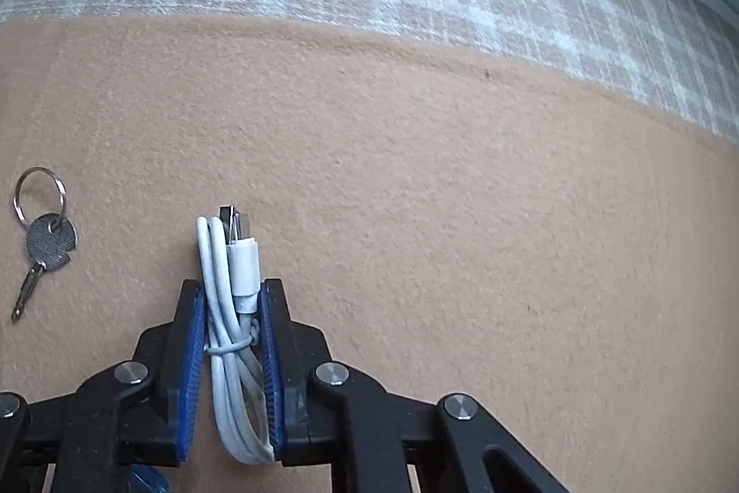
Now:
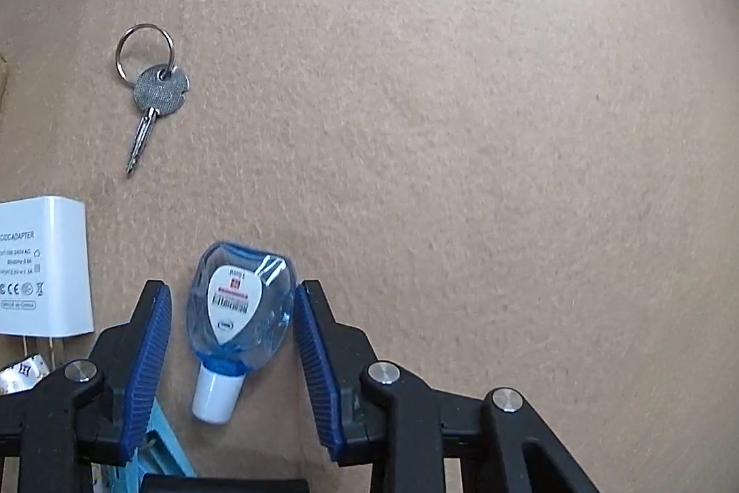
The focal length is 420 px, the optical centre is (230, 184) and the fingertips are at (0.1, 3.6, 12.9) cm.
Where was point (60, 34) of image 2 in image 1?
out of view
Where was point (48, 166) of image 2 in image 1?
out of view
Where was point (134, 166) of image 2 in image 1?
[19, 315]
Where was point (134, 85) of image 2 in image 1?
[28, 229]
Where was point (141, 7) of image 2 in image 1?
[49, 138]
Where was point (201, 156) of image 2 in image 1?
[77, 324]
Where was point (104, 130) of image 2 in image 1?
out of view
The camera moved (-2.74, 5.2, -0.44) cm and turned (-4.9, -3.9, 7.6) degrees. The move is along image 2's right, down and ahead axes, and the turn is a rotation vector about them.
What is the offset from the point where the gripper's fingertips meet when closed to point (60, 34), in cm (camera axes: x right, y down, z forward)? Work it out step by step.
Same point in image 1: out of view, so can't triangulate
Estimated depth ≈ 17.3 cm
Right of the camera ≈ -7.9 cm
Down from the camera ≈ -6.9 cm
Offset = (right, down, depth) - fingertips = (-7.9, -6.9, 17.3) - (0.1, 3.6, 12.9) = (-8.0, -10.5, 4.4) cm
Between the fingers? no
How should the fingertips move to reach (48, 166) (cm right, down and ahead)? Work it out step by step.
Same point in image 1: out of view, so can't triangulate
Estimated depth ≈ 15.8 cm
Right of the camera ≈ -7.4 cm
Down from the camera ≈ -0.7 cm
Offset = (right, down, depth) - fingertips = (-7.4, -0.7, 15.8) - (0.1, 3.6, 12.9) = (-7.5, -4.3, 2.9) cm
Between the fingers? no
